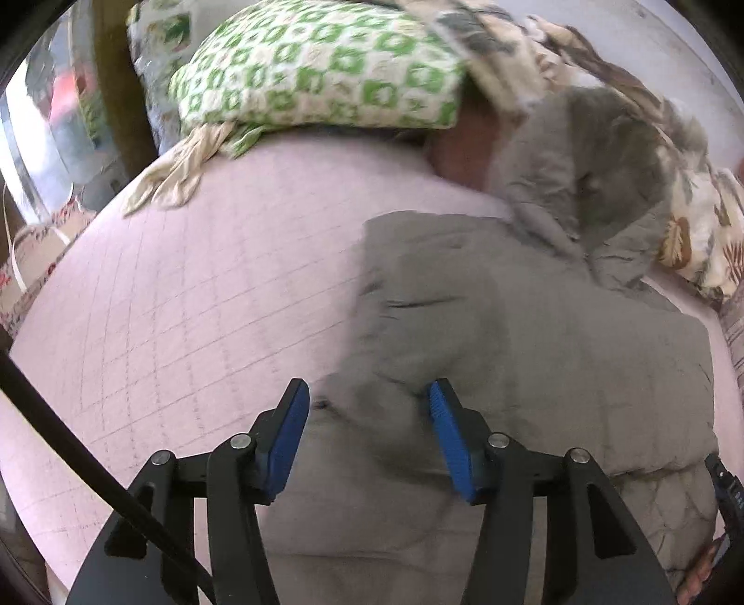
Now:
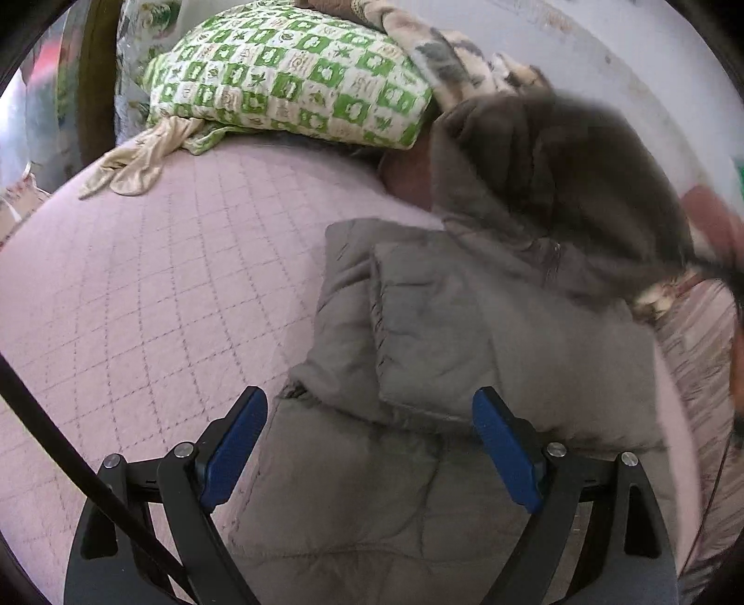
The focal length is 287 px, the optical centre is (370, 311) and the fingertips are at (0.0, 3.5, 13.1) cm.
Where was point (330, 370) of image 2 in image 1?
[355, 383]
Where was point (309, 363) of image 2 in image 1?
[339, 373]
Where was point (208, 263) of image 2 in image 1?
[247, 270]
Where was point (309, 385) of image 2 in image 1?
[333, 400]
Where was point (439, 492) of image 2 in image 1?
[458, 507]
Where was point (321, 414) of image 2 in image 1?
[345, 427]
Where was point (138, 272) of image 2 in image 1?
[182, 284]
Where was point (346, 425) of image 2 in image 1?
[369, 439]
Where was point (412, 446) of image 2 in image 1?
[432, 462]
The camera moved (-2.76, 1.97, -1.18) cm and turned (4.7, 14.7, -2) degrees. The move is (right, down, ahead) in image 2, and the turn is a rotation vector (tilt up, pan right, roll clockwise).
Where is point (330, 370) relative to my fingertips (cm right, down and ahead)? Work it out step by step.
Match in image 1: (355, 383)
Lens distortion: small
Corrected for the turn = (355, 383) rotated by (-4.7, -14.7, 2) degrees = (274, 411)
Parallax in x = 274 - 330 = -56 px
Pixels from centre = 274 - 370 = -96 px
Depth = (focal length * move right - pixels from centre * move ahead) / parallax = (287 * (-2.76) - (-96) * (-1.18)) / (-56) = (-792.12 - 113.28) / (-56) = -905.4 / (-56) = 16.2 cm
Right of the camera = (x - centre x) * depth / focal length = (330 - 370) * 16.2 / 287 = -2.3 cm
Down from the camera = (y - centre y) * depth / focal length = (370 - 311) * 16.2 / 287 = 3.3 cm
Offset = (right, down, depth) - fingertips = (-2.3, 3.3, 16.2) - (0.0, 3.5, 13.1) = (-2.3, -0.2, 3.1) cm
Between the fingers? no
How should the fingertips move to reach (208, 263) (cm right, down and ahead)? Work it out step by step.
Match in image 1: (247, 270)
Lens distortion: too large to triangulate
Estimated depth: about 22.8 cm
Right of the camera: about -14.8 cm
Down from the camera: about -4.4 cm
Offset = (right, down, depth) - fingertips = (-14.8, -4.4, 22.8) - (0.0, 3.5, 13.1) = (-14.8, -7.9, 9.7) cm
Between the fingers? no
